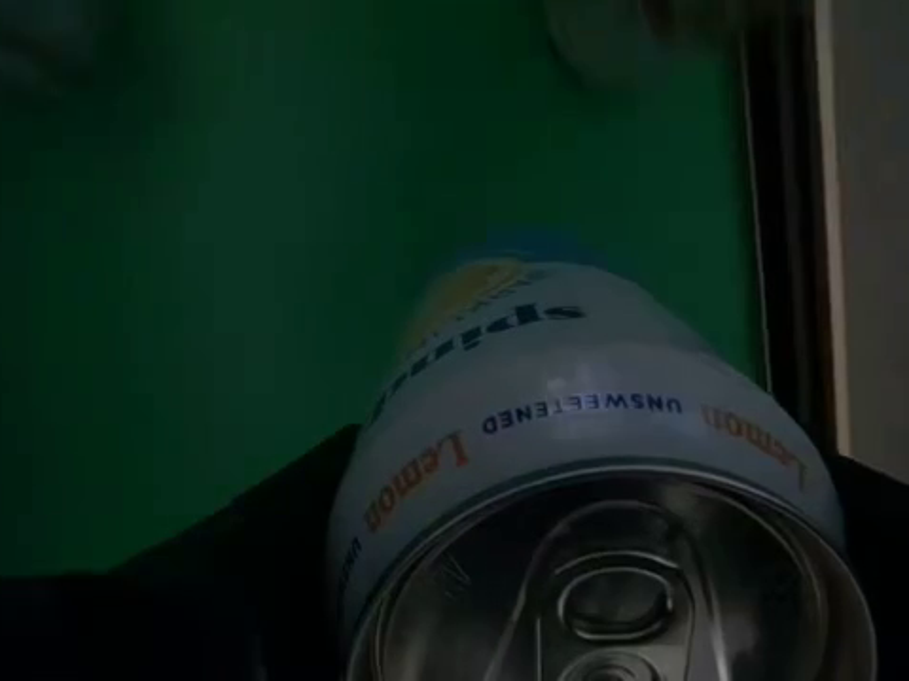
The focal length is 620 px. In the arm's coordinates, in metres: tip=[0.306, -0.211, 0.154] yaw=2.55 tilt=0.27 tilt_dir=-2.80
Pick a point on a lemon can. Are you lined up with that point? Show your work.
Lemon can: pixel (589, 490)
Spot straight below the gripper: (546, 448)
Gap right in the picture ≈ -0.006 m (measured in the arm's xy plane; from this camera angle, the point appears right of the landing spot)
Gap up in the picture ≈ 0.008 m (measured in the arm's xy plane; from this camera angle, the point appears below the landing spot)
Picture right, in the arm's axes = (cos(yaw), sin(yaw)) = (cos(2.55), sin(2.55)) = (-0.830, 0.558)
Picture up, in the arm's axes = (-sin(yaw), cos(yaw)) = (-0.558, -0.830)
Move = gap right × picture right + gap up × picture up = -0.006 × (-0.830, 0.558) + 0.008 × (-0.558, -0.830) = (0.001, -0.010) m
Target = tip + move = (0.306, -0.211) + (0.001, -0.010) = (0.307, -0.221) m
Distance to move = √(0.001² + (-0.010)²) = 0.010 m
Lined up (within 0.02 m)? 0.010 < 0.02, so yes
